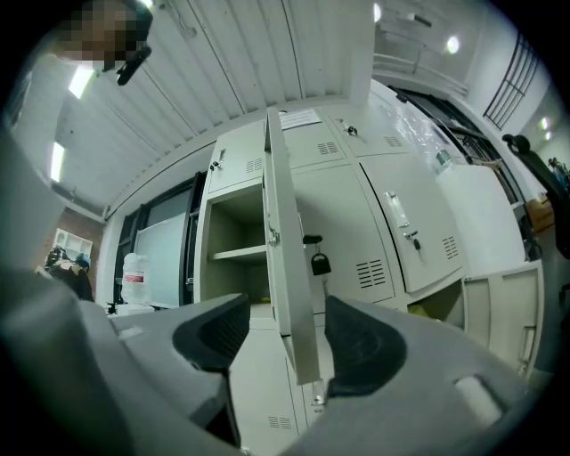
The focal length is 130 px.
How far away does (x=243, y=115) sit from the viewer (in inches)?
53.90

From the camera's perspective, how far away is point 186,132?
4.428 feet

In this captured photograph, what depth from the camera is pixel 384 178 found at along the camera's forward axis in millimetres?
364

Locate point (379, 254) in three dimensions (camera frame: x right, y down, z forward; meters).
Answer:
(0.241, 0.067, 0.304)

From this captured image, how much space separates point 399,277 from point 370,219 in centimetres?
17.2

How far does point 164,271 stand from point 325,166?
2.079m

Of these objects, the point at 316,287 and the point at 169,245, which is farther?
the point at 169,245

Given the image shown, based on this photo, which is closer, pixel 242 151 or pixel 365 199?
pixel 365 199

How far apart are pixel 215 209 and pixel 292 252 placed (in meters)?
0.518

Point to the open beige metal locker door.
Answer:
(287, 257)

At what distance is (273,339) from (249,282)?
17.65 inches

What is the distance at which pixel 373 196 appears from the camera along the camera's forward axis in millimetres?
358

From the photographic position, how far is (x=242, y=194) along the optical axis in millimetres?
493

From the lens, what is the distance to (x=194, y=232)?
1417mm

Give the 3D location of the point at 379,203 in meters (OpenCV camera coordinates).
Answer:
(0.275, -0.073, 0.348)

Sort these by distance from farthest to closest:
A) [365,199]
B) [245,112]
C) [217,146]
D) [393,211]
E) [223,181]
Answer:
[245,112], [217,146], [223,181], [365,199], [393,211]

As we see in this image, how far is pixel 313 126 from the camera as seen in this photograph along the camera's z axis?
519 mm

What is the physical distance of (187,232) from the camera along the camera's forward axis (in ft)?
4.421
